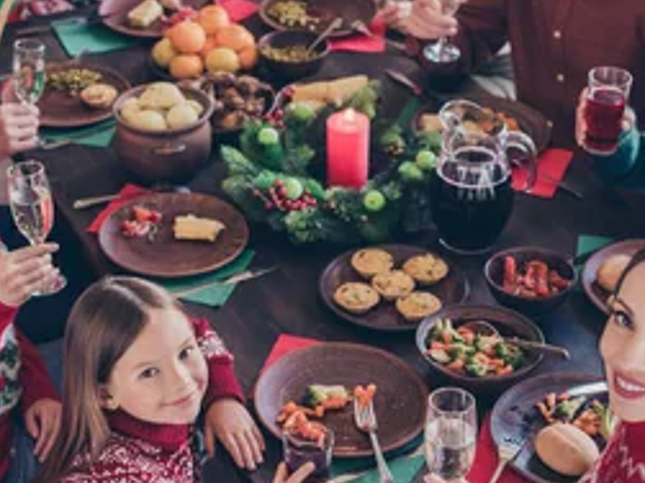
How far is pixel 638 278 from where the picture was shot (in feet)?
5.75

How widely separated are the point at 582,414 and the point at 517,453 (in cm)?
12

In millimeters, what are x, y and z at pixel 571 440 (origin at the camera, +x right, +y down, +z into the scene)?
(327, 261, 2013)

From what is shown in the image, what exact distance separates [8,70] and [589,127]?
1285 mm

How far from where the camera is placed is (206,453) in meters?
2.14

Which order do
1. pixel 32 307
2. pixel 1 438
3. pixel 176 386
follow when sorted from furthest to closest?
1. pixel 32 307
2. pixel 1 438
3. pixel 176 386

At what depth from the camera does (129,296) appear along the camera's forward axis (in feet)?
6.30

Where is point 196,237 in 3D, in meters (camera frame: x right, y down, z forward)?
(-0.21, -0.01, 2.50)

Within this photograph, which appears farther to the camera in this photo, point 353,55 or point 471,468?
point 353,55

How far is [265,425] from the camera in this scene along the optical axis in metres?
2.11

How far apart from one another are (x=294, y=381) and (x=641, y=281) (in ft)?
2.07

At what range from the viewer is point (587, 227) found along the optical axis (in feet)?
8.38

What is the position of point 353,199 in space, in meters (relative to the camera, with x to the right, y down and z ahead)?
(0.05, -0.07, 2.50)

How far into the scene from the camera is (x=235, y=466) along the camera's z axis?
6.86ft

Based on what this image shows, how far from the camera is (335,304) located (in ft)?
7.69

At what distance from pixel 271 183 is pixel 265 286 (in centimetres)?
19

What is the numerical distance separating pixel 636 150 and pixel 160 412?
1024 millimetres

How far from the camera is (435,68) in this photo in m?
2.94

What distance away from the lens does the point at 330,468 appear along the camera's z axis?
6.65ft

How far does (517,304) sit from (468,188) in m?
0.21

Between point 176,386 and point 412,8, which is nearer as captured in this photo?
point 176,386

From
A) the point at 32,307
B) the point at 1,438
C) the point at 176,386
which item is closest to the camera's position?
the point at 176,386

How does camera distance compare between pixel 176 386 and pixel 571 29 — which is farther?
pixel 571 29
